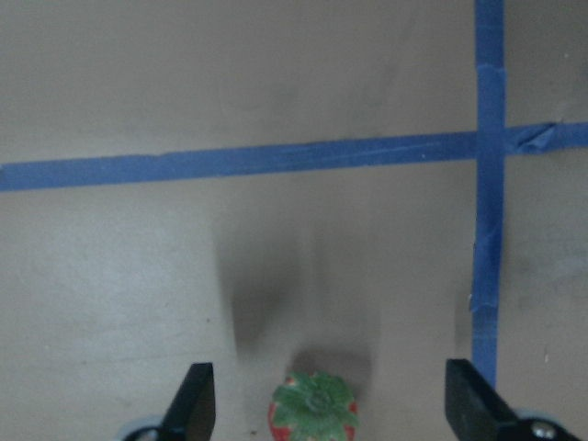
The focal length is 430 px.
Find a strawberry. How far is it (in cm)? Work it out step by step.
Pixel: (313, 408)
Endpoints: (270, 406), (356, 406)
Size in the image = 356 - 270 = 86 px
Actual size ~ 3.1 cm
Distance = focal length * actual size / size in the image = 430 * 3.1 / 86 = 15.5 cm
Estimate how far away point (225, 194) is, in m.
0.154
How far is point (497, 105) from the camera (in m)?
0.150
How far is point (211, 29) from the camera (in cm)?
14.4
